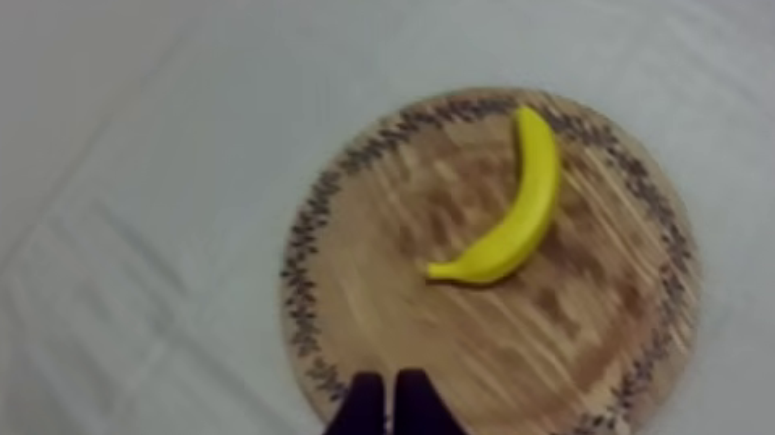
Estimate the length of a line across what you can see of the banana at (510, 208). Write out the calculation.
Actual size ≈ 13.5 cm
Edges: (468, 282), (552, 135)
Size in pixels = √((552 − 468)² + (282 − 135)²) = 169 px
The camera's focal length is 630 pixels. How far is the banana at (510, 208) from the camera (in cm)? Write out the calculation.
Distance = focal length × actual size / size in pixels = 630 × 13.5 / 169 = 50.3 cm
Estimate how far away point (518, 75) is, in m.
0.533
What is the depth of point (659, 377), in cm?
41.4
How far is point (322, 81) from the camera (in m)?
0.577
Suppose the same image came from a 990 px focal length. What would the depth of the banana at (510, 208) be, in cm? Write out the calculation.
Distance = focal length × actual size / size in pixels = 990 × 13.5 / 169 = 79.1 cm
